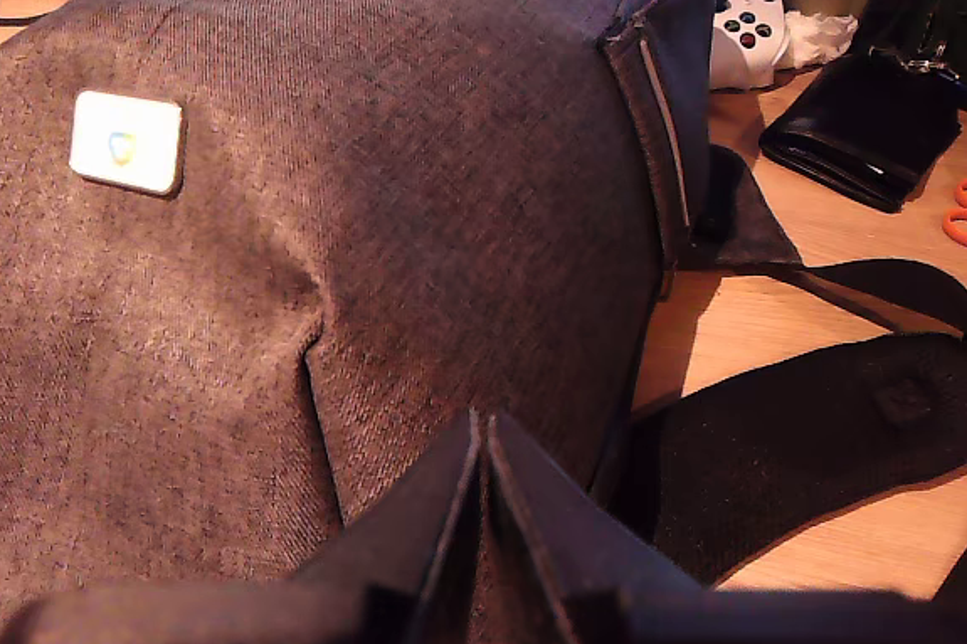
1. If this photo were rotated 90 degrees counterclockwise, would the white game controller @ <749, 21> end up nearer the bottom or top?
top
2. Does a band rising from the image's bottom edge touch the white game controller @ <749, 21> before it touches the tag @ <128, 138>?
no
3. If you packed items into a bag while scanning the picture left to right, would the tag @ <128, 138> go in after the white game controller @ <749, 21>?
no
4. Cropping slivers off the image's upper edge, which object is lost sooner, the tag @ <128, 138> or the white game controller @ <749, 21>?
the white game controller
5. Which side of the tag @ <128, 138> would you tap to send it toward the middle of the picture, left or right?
left
